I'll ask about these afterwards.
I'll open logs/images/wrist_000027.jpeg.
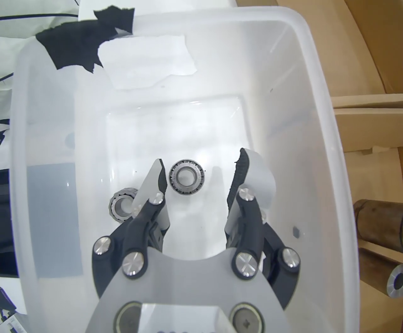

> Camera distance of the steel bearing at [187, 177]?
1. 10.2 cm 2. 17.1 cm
2
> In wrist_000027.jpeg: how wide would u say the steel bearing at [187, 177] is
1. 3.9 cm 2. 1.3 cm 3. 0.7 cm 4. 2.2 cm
1
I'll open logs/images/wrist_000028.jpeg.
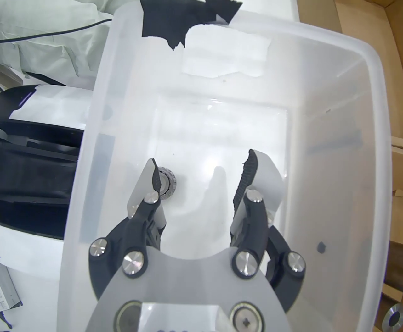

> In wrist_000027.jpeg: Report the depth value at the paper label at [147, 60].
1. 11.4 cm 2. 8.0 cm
1
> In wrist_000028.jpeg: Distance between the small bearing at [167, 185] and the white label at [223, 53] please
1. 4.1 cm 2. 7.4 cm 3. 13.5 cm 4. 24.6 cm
3
